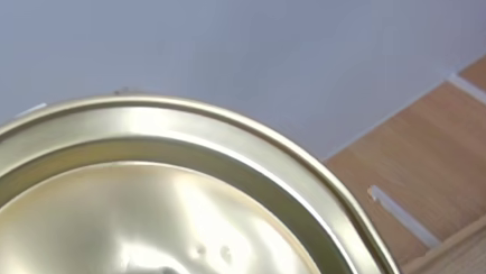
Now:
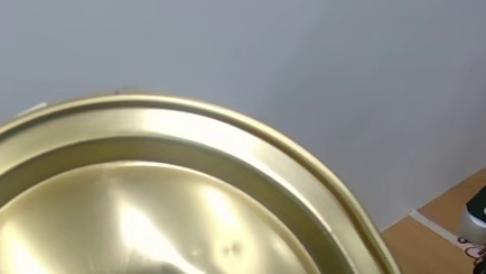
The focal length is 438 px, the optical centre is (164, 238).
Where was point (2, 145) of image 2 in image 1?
moved
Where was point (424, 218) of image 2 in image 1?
[466, 83]
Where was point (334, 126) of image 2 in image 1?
out of view
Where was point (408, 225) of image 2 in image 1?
[444, 93]
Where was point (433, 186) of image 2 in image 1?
[483, 41]
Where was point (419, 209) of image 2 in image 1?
[459, 72]
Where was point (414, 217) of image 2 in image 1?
[453, 82]
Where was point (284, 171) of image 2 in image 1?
moved
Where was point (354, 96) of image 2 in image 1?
out of view
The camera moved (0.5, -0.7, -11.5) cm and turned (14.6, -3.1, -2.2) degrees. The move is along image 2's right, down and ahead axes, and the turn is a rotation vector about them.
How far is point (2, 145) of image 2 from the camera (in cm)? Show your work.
Match in image 1: it moved, so can't triangulate
Depth ~ 14.4 cm
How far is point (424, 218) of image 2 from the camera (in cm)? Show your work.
Match in image 1: (466, 83)
Lens distortion: small
With the camera's turn undone = (466, 83) rotated by (-14.6, 3.1, 2.2) degrees = (489, 209)
Disparity in x = 489 - 424 = 65 px
Pixels from centre = 489 - 164 = 325 px
Depth = (focal length * move right - pixels from centre * move ahead) / disparity = (438 * 0.5 - 325 * (-11.5)) / 65 = (219 - (-3737.5)) / 65 = 3956.5 / 65 = 60.9 cm
